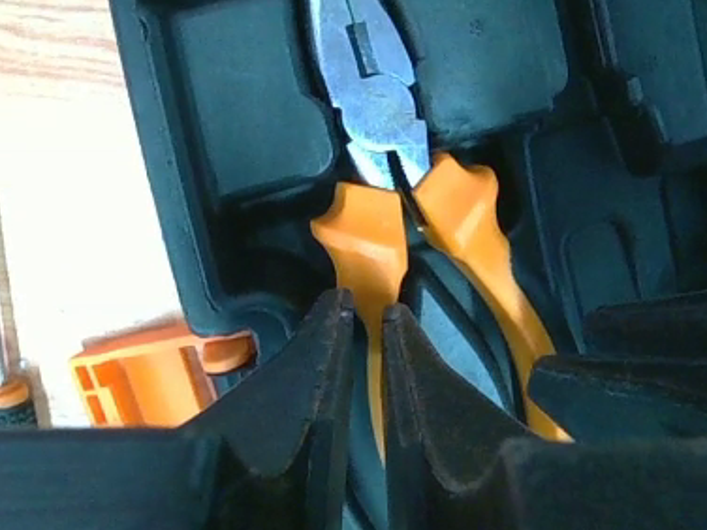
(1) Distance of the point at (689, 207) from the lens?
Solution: 17.8 centimeters from the camera.
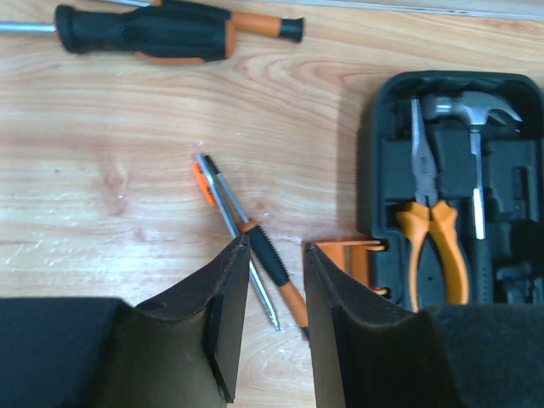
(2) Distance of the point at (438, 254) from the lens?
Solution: 22.9 centimeters from the camera.
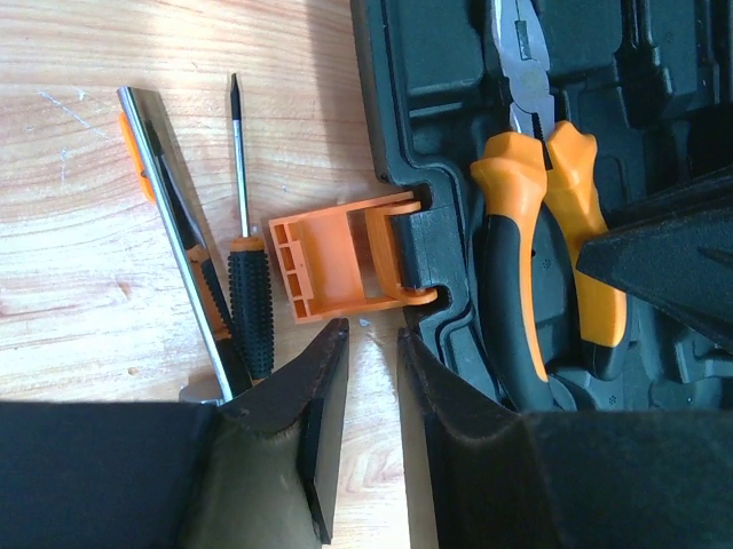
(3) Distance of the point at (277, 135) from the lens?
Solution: 14.6 centimeters from the camera.
